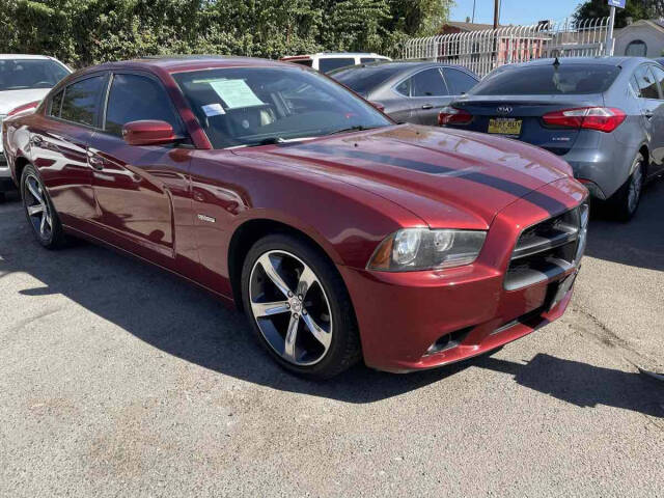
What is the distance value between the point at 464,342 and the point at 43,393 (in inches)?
81.4

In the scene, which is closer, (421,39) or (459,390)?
(459,390)

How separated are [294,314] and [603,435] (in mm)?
1450

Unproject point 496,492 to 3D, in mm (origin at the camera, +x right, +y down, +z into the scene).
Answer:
(596, 882, 2148)

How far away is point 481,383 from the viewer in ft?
9.38

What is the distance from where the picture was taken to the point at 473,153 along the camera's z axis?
3270 millimetres

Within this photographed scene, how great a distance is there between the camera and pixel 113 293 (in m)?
4.20

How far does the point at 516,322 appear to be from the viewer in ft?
8.95

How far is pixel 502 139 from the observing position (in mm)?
3752

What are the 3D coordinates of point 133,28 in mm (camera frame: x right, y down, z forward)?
(-5336, -5922, 15914)

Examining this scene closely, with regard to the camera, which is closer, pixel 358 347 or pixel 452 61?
pixel 358 347

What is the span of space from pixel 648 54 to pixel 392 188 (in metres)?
54.2

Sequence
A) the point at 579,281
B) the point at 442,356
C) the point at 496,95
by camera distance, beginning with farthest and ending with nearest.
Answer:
1. the point at 496,95
2. the point at 579,281
3. the point at 442,356

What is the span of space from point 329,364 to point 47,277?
2.88 metres

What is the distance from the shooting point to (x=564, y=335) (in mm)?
3318

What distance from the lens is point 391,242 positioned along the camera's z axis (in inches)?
93.6

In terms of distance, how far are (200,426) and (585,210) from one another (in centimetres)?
225

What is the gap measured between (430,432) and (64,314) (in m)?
2.57

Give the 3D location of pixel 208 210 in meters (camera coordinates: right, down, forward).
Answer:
(-0.65, -0.21, 3.13)

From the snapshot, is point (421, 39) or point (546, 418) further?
point (421, 39)

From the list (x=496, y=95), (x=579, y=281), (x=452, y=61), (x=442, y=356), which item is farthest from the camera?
(x=452, y=61)

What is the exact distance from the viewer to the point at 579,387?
2.79 metres

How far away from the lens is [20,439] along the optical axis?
2580mm
